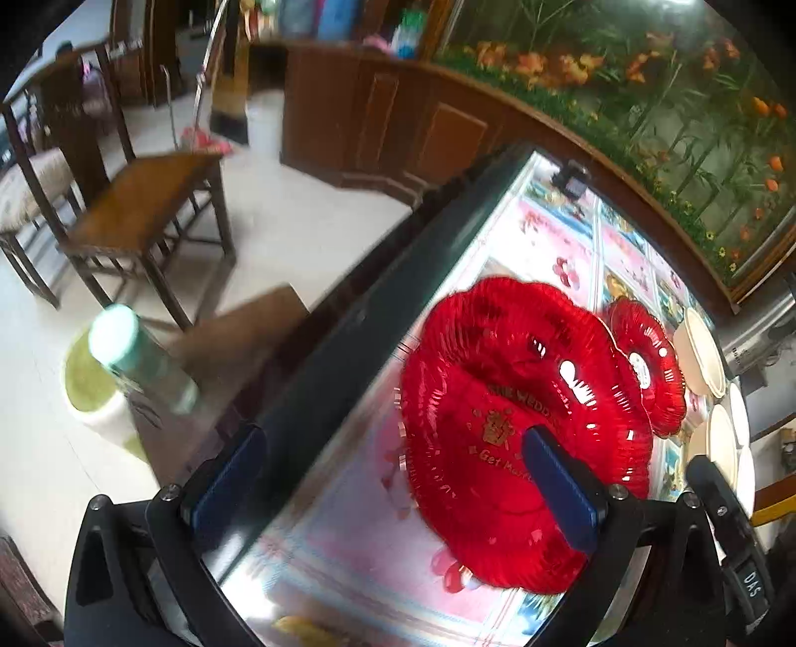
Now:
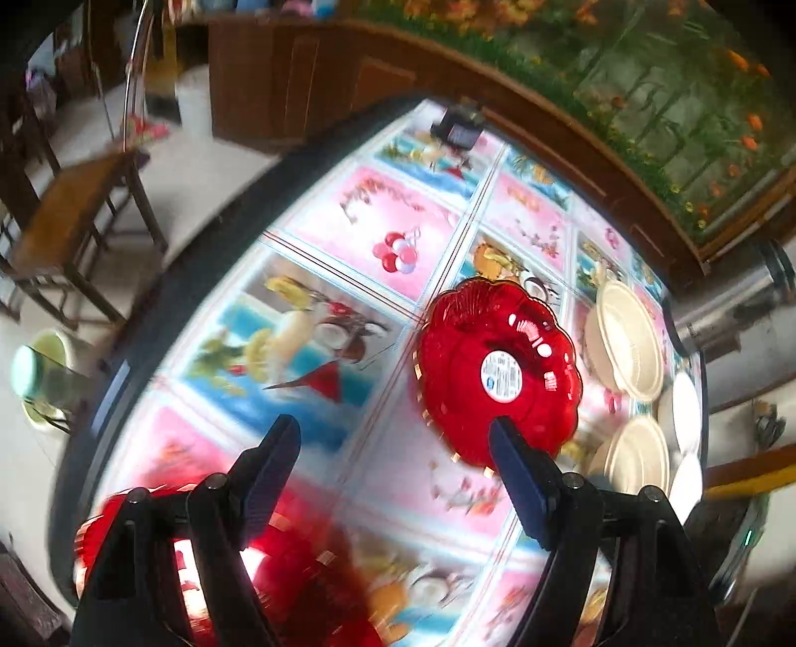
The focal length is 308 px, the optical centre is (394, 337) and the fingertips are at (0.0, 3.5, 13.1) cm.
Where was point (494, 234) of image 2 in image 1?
[612, 268]
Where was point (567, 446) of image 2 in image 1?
[679, 428]
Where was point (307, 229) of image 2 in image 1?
[505, 243]
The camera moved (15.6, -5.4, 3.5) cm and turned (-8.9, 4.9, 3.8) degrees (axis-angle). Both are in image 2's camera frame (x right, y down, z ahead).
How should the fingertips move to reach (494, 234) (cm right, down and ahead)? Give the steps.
In image 1: (612, 268)
Lens distortion: too large to triangulate
Depth by eye ~ 30.9 cm
Right of the camera ~ 10.9 cm
Down from the camera ~ -11.2 cm
Offset = (right, down, depth) - fingertips = (10.9, -11.2, 30.9) - (0.0, 3.5, 13.1) = (10.9, -14.7, 17.8) cm
Between the fingers? no
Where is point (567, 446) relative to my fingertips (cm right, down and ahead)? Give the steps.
In image 1: (679, 428)
Lens distortion: too large to triangulate
Depth by eye ~ 24.0 cm
Right of the camera ~ 16.1 cm
Down from the camera ~ 10.2 cm
Offset = (right, down, depth) - fingertips = (16.1, 10.2, 24.0) - (0.0, 3.5, 13.1) = (16.1, 6.7, 10.9) cm
Between the fingers? no
